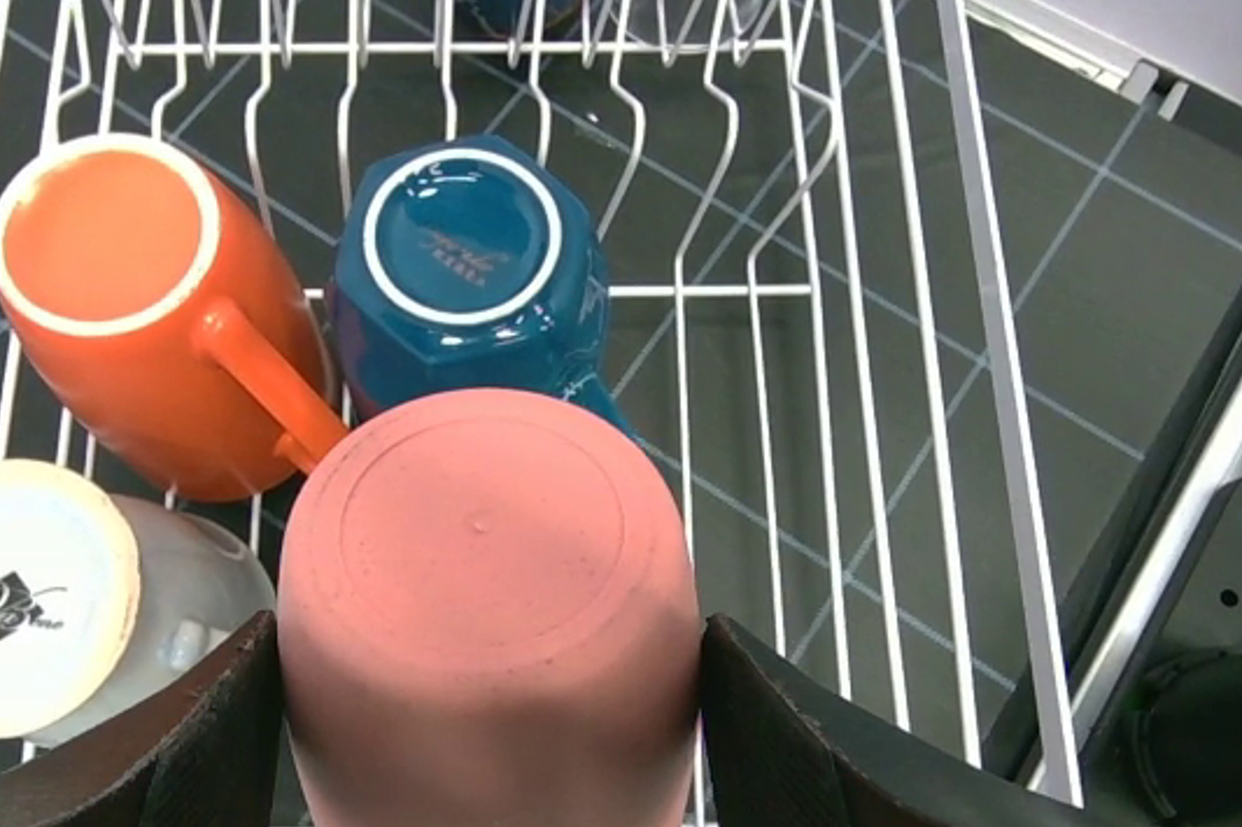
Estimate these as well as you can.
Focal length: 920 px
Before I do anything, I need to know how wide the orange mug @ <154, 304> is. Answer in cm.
7.1 centimeters
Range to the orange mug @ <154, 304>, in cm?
22.1 centimeters
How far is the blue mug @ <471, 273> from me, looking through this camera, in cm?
21.5 centimeters
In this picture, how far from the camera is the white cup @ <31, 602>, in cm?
21.8 centimeters
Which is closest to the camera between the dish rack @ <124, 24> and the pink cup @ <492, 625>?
the pink cup
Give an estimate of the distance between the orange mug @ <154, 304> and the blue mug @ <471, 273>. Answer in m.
0.078 meters
